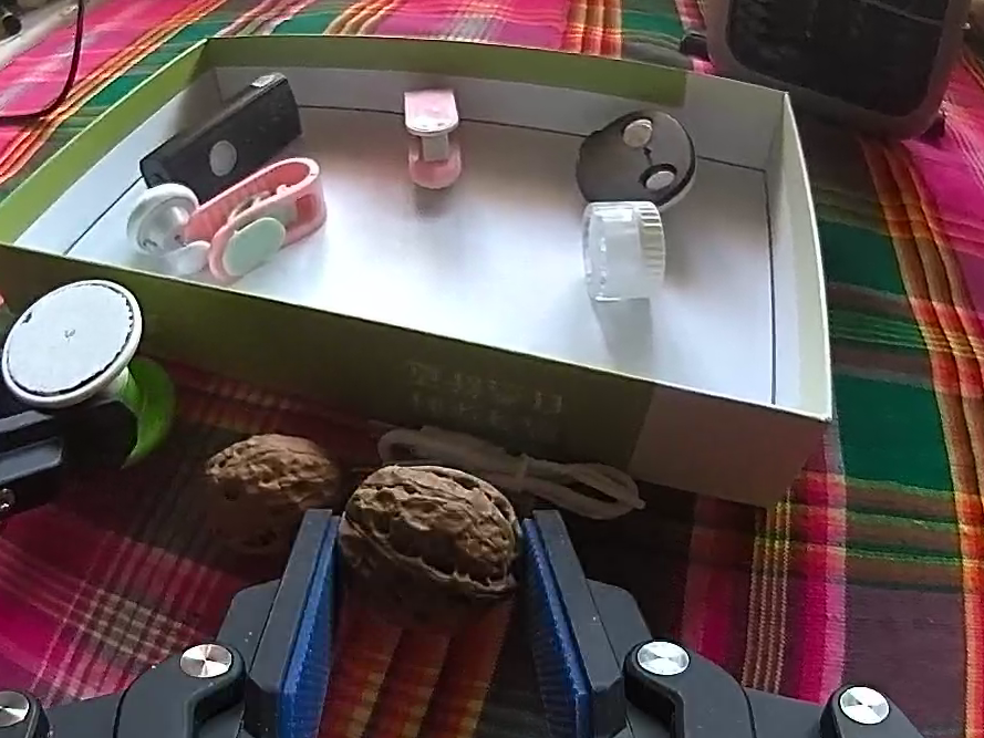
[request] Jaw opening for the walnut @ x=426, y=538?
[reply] 1.1 inches
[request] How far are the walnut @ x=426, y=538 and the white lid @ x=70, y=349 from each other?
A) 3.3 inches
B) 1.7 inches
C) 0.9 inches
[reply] A) 3.3 inches
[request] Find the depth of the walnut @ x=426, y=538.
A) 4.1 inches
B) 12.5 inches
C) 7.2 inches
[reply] A) 4.1 inches
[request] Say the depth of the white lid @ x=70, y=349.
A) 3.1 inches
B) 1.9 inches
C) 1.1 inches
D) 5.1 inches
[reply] D) 5.1 inches
